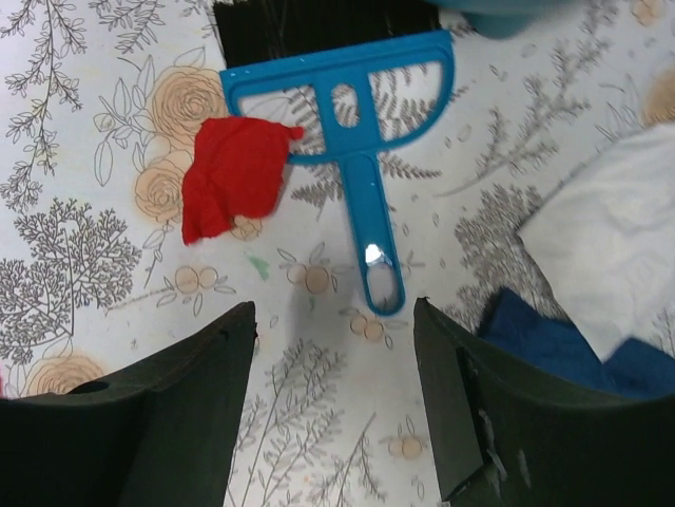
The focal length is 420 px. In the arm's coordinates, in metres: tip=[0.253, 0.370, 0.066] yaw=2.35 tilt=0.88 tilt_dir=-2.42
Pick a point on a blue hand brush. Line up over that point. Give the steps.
Blue hand brush: at (352, 147)
Spot straight below the gripper: (327, 299)
Gap right in the image ≈ 0.012 m
Gap up in the image ≈ 0.071 m
Image right, in the arm's axes = (cos(yaw), sin(yaw)) = (cos(2.35), sin(2.35)) = (-0.703, 0.711)
Image up, in the arm's axes = (-sin(yaw), cos(yaw)) = (-0.711, -0.703)
Move = gap right × image right + gap up × image up = 0.012 × (-0.703, 0.711) + 0.071 × (-0.711, -0.703) = (-0.059, -0.041) m
Goal = tip + move = (0.253, 0.370) + (-0.059, -0.041) = (0.194, 0.329) m
Distance to move = √((-0.059)² + (-0.041)²) = 0.072 m
Lined up to begin with (within 0.02 m)? 0.072 ≥ 0.02, so no
